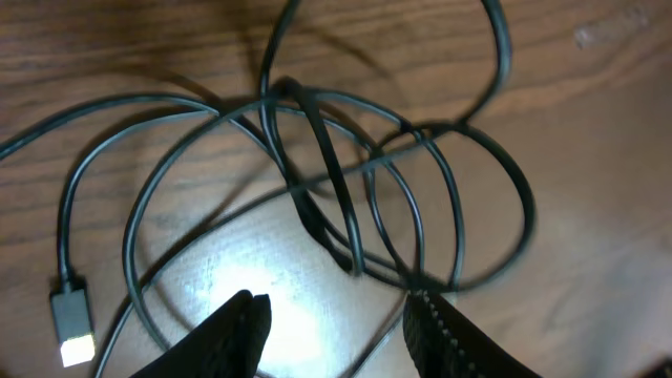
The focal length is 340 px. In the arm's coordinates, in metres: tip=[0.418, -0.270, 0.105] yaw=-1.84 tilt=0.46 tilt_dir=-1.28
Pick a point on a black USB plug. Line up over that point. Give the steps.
Black USB plug: pixel (70, 313)
Going straight down, the gripper lands at: (262, 208)
Gap right in the picture ≈ -0.096 m
Gap up in the picture ≈ -0.045 m
Picture right, in the arm's axes = (cos(yaw), sin(yaw)) = (cos(-1.84), sin(-1.84)) = (-0.266, -0.964)
Picture up, in the arm's axes = (-sin(yaw), cos(yaw)) = (0.964, -0.266)
Move = gap right × picture right + gap up × picture up = -0.096 × (-0.266, -0.964) + (-0.045) × (0.964, -0.266) = (-0.018, 0.105) m
Target = tip + move = (0.418, -0.270) + (-0.018, 0.105) = (0.400, -0.165) m
Distance to move = √((-0.018)² + 0.105²) = 0.107 m
Lined up before the move (within 0.02 m)? 0.107 ≥ 0.02, so no
